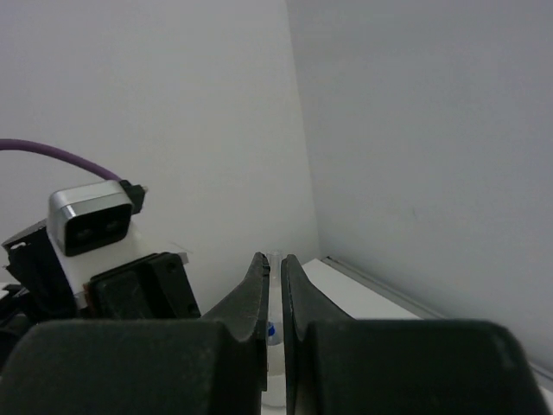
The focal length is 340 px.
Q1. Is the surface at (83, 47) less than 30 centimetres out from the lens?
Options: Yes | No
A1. No

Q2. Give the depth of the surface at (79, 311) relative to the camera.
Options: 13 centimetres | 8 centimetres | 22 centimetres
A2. 22 centimetres

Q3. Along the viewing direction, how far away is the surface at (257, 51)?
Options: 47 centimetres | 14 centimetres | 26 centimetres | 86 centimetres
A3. 86 centimetres

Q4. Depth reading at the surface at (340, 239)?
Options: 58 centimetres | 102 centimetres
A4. 102 centimetres

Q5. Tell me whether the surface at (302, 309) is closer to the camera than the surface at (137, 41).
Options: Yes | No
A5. Yes

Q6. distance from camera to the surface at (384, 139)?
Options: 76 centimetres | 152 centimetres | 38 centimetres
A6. 76 centimetres

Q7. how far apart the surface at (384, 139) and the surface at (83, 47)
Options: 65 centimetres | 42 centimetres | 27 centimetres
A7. 65 centimetres

